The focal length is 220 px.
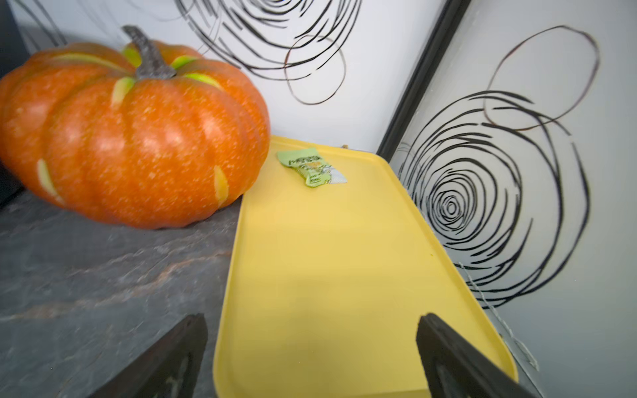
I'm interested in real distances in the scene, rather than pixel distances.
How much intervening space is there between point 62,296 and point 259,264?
15.1 cm

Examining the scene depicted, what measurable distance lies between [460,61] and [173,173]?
0.474m

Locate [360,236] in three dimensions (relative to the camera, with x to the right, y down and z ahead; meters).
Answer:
(0.064, 0.048, 0.295)

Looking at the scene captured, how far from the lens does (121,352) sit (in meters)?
0.157

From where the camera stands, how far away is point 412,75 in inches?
18.25

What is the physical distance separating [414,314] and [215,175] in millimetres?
232

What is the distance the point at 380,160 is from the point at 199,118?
36.5 cm

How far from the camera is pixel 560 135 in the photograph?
10.03 inches

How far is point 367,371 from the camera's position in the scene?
0.182m

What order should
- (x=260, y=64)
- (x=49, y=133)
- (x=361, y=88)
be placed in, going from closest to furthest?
(x=49, y=133)
(x=260, y=64)
(x=361, y=88)

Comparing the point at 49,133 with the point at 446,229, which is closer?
the point at 49,133

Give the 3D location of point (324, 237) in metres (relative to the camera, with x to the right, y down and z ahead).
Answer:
(0.015, 0.046, 0.278)

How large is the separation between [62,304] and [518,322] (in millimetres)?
465

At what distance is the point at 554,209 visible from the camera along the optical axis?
255 millimetres

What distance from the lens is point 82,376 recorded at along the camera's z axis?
0.471 feet

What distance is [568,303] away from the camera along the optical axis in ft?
0.778

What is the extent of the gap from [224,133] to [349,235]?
18.8 centimetres

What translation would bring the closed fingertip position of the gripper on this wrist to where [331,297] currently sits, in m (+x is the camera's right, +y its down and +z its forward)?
(0.019, 0.042, 0.127)

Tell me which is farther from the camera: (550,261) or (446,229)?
(446,229)

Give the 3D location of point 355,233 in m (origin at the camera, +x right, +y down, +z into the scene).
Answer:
(0.057, 0.044, 0.296)

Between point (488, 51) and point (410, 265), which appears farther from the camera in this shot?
point (488, 51)

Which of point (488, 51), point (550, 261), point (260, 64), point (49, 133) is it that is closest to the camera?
point (49, 133)

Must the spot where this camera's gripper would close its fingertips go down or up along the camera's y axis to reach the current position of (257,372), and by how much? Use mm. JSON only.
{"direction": "down", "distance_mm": 69}

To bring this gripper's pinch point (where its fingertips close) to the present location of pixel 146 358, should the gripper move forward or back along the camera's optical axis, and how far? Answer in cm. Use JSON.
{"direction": "back", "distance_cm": 2.8}

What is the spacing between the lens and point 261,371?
0.540ft

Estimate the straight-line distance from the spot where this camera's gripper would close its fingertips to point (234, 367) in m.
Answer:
0.107

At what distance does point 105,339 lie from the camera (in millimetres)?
160
